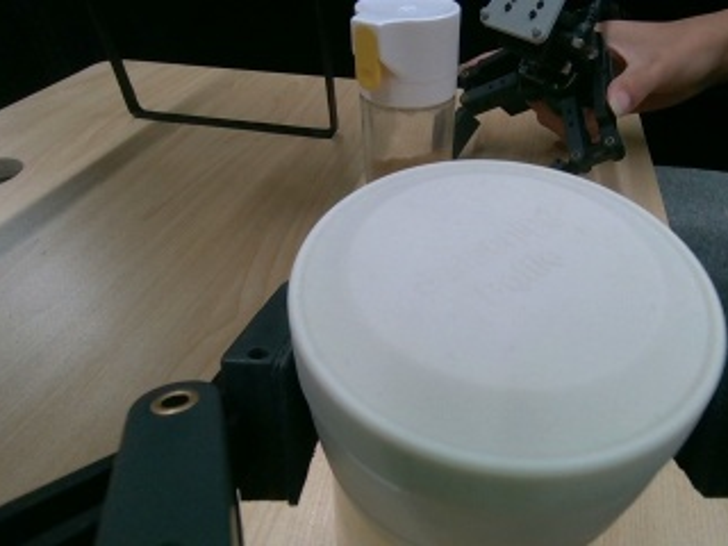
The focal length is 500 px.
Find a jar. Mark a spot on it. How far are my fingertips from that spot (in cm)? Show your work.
Where the fingertips would meet: at (467, 306), depth ~ 11.4 cm
Jar: at (506, 342), depth ~ 6.7 cm
Forward = object depth - fingertip depth = 6.7 - 11.4 = -4.7 cm
Right of the fingertips ~ 0.1 cm
Down from the fingertips ~ 0.2 cm
Distance = sqrt(forward**2 + right**2 + down**2) = sqrt((-4.7)**2 + 0.1**2 + 0.2**2) = 4.7 cm
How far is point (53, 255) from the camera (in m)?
0.29
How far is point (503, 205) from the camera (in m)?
0.09
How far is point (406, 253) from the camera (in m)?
0.08
